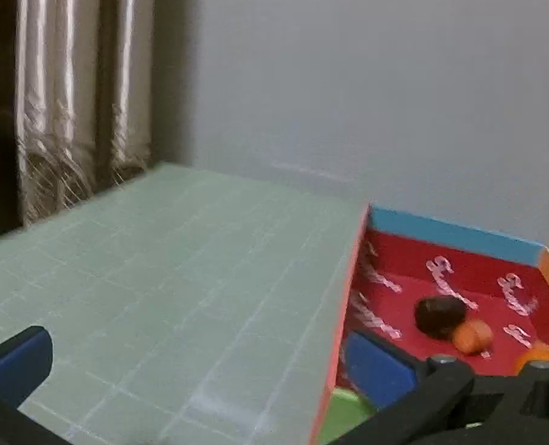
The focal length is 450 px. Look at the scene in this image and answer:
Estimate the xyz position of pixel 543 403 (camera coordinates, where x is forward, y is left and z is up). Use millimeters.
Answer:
(86, -64, -41)

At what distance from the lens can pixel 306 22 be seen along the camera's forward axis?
56.3cm

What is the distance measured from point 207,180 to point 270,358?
1.162 feet

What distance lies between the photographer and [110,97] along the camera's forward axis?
577 millimetres

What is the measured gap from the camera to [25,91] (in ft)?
1.828

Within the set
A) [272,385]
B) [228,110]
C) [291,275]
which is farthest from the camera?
[228,110]

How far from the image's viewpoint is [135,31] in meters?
0.550

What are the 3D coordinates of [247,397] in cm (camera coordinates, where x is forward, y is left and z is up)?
(22.8, 1.2, -9.3)

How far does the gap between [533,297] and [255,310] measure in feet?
0.779

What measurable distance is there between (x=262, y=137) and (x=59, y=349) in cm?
45.5

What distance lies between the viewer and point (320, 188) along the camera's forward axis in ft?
2.051

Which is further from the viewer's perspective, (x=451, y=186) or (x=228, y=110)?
(x=228, y=110)

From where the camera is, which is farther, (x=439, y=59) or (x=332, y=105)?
(x=332, y=105)

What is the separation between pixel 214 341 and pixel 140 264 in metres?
0.112

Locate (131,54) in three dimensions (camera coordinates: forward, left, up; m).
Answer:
(0.558, 0.187, 0.228)

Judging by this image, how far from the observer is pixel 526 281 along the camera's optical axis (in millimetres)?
350

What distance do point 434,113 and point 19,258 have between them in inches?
19.56

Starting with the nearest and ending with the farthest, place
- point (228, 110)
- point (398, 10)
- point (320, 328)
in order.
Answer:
point (320, 328) < point (398, 10) < point (228, 110)

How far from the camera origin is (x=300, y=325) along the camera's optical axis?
298 millimetres

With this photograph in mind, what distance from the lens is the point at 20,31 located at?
0.536 metres

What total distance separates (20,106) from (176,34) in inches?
10.04

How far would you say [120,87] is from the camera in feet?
1.875

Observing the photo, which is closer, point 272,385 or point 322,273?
point 272,385
